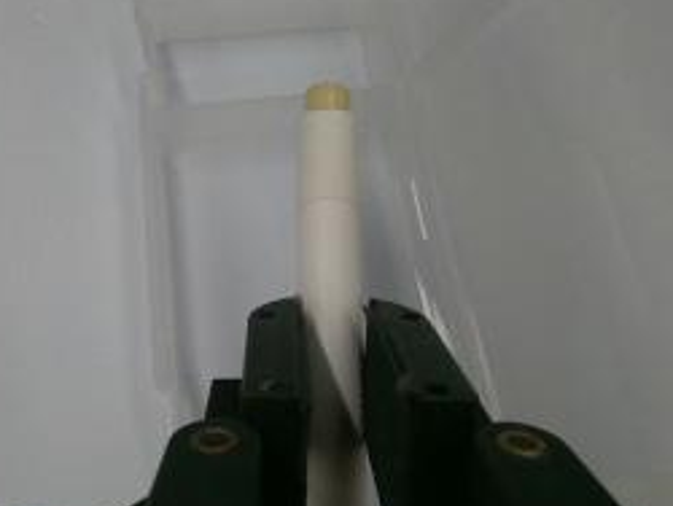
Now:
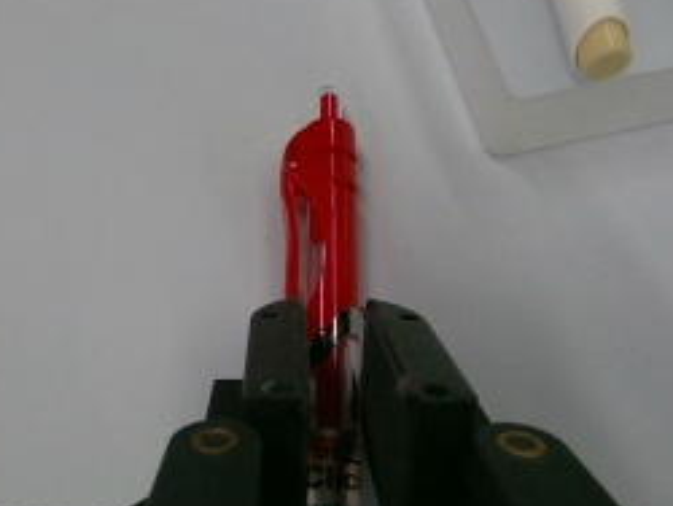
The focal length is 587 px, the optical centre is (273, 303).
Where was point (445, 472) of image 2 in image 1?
on the gripper
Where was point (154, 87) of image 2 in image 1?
out of view
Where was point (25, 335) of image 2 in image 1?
out of view
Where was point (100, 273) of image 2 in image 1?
out of view
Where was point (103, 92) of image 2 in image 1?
out of view
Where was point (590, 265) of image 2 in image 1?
out of view
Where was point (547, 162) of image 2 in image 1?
out of view
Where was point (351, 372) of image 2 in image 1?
moved
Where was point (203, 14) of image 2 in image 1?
out of view
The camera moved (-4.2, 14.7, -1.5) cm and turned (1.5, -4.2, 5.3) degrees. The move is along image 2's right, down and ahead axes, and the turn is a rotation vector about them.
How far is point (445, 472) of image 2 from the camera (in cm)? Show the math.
Match in image 1: it moves with the camera, so can't triangulate
Depth by eye ~ 6.9 cm
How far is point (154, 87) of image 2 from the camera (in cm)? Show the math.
Match in image 1: out of view, so can't triangulate
Depth by eye ~ 14.7 cm
